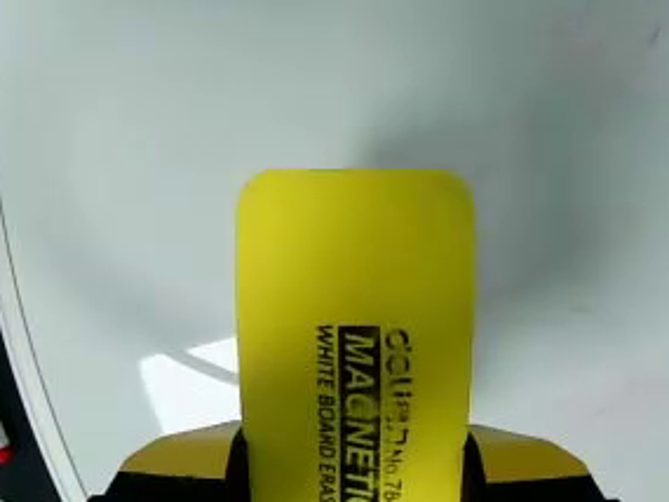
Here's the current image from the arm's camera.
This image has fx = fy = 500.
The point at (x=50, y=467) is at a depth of 0.21 metres.
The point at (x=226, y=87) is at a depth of 0.20 metres.
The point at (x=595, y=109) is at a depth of 0.19 metres.
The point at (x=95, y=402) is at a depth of 0.20 metres.
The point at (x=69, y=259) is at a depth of 0.20 metres.
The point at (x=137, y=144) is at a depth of 0.20 metres.
